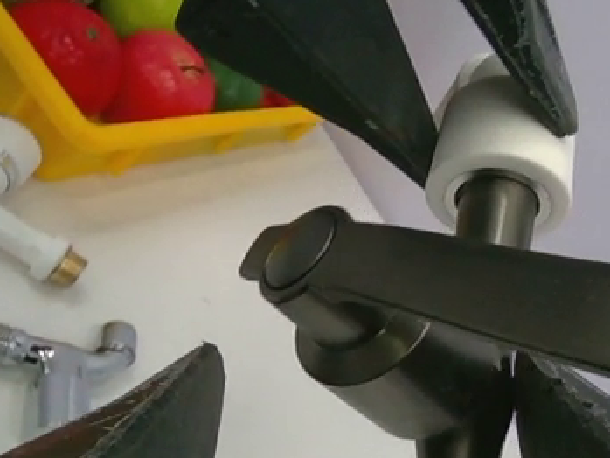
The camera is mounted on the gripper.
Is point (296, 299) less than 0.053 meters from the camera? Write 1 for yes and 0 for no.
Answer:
0
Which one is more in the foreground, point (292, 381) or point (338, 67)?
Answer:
Going with point (338, 67).
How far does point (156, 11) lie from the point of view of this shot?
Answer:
Depth: 0.523 meters.
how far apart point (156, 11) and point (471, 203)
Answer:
That's roughly 0.415 meters.
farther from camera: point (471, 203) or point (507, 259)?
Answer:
The more distant is point (471, 203).
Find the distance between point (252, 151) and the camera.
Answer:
Looks like 0.651 meters.
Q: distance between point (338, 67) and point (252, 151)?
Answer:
Straight line: 0.487 meters.
